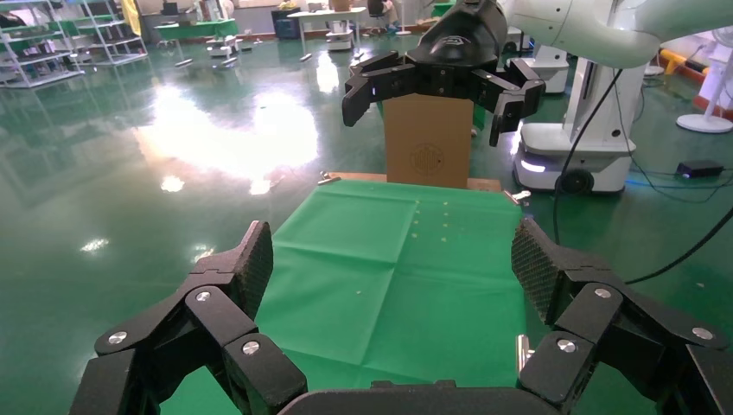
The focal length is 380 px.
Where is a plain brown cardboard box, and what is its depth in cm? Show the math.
Position in the image: (429, 121)
Opposite edges: (386, 137), (470, 143)
Size in the image = sqrt((470 - 386)^2 + (143 - 137)^2) = 84 px
Real size ≈ 37.6 cm
Depth = focal length * real size / size in the image = 380 * 37.6 / 84 = 170.1 cm
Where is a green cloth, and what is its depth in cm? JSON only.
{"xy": [392, 303], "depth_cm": 74.1}
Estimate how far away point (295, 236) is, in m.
0.912
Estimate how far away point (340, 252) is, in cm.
86.5
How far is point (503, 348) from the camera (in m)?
0.653
